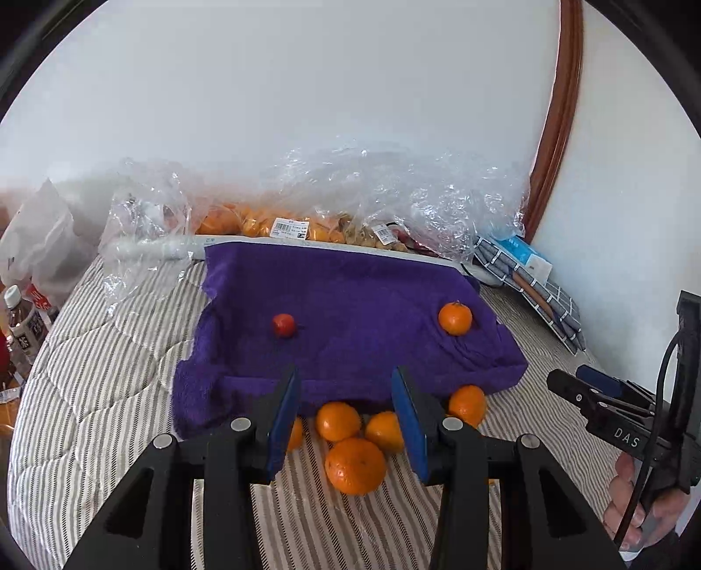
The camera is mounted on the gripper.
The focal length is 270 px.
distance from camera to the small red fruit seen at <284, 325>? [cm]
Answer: 24.7 cm.
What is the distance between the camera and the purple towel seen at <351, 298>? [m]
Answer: Looks like 0.327 m.
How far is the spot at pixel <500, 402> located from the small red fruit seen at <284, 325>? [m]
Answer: 0.248 m or so.
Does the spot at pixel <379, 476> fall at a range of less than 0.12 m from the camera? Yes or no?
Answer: No
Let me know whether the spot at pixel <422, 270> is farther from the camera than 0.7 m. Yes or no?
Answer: No
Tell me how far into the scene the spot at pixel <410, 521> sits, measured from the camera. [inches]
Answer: About 5.6 in.
